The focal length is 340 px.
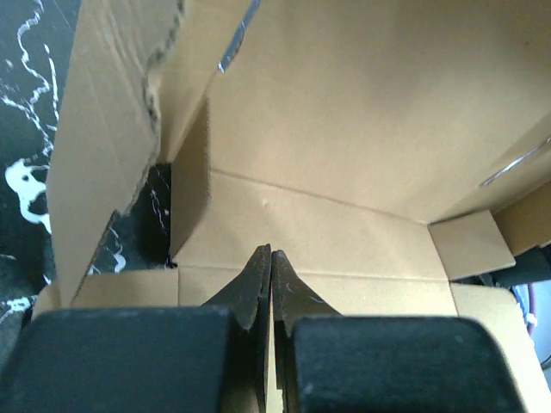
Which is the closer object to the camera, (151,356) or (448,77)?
(151,356)

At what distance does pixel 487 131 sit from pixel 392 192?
0.080 meters

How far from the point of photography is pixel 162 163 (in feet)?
0.603

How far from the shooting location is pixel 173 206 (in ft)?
0.571

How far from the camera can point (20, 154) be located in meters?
0.143

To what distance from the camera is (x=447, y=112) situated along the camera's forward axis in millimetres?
211

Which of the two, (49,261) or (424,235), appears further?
(424,235)

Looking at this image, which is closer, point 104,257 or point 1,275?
point 1,275

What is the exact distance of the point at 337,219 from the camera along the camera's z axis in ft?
0.881

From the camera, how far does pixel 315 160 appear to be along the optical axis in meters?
0.221

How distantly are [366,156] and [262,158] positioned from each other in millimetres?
74

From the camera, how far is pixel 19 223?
134 mm

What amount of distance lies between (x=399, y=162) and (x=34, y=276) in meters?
0.225

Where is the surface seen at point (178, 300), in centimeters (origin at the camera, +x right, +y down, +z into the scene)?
(-4.6, 4.2, 15.6)

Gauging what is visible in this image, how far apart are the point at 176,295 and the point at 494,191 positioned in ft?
0.986

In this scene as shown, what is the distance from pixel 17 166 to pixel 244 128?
0.106 metres

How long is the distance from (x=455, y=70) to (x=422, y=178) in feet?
0.332

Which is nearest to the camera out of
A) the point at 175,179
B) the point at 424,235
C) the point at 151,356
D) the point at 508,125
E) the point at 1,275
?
the point at 151,356

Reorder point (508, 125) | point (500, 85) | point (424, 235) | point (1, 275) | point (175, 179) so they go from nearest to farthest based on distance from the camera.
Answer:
point (1, 275) < point (175, 179) < point (500, 85) < point (508, 125) < point (424, 235)

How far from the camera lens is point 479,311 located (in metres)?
0.309

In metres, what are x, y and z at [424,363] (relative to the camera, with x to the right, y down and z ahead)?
(0.015, 0.016, 0.035)

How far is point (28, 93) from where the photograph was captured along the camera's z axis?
0.505 ft

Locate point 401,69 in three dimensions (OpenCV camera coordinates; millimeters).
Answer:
(66, -74, 176)
